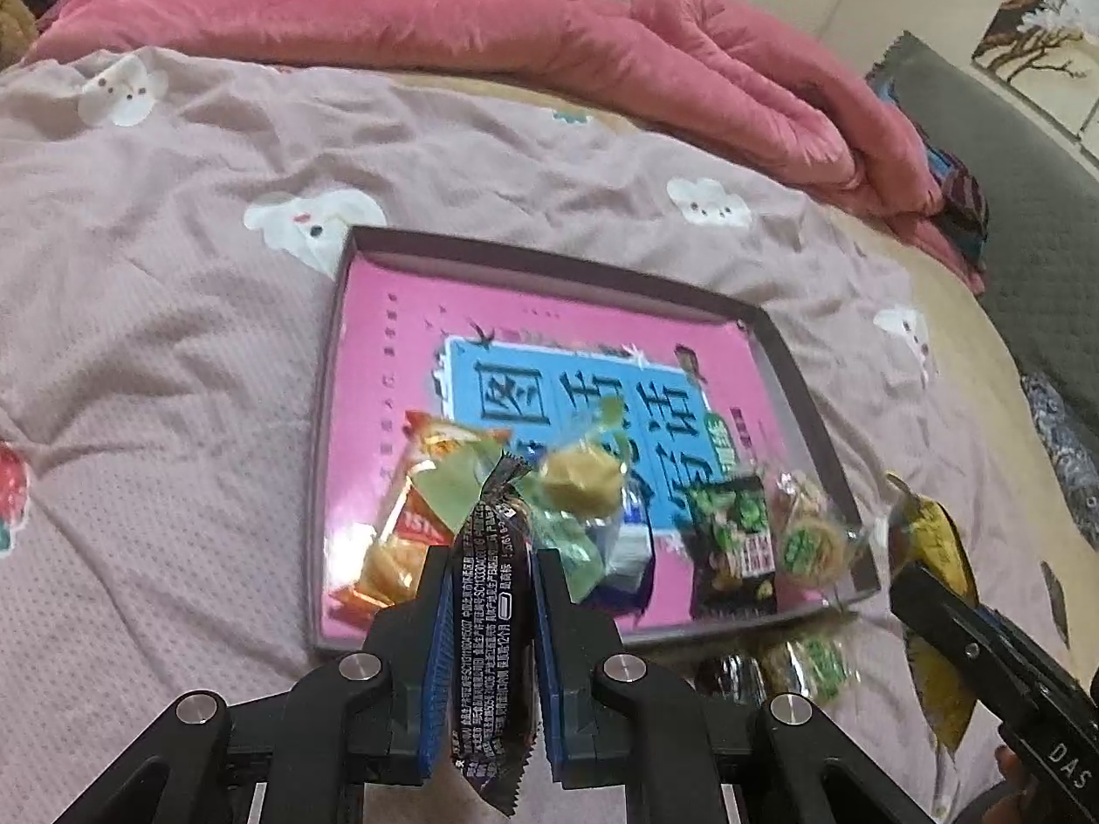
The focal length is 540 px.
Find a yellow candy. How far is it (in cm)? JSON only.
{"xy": [580, 482], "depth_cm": 20.3}
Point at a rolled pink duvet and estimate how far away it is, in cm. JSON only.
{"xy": [511, 28], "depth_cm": 53.9}
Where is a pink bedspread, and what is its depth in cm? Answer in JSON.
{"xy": [118, 368], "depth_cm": 20.7}
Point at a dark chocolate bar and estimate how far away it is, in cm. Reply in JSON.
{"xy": [491, 639], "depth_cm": 10.5}
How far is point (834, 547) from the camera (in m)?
0.225
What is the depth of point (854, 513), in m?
0.275
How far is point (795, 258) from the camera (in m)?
0.483
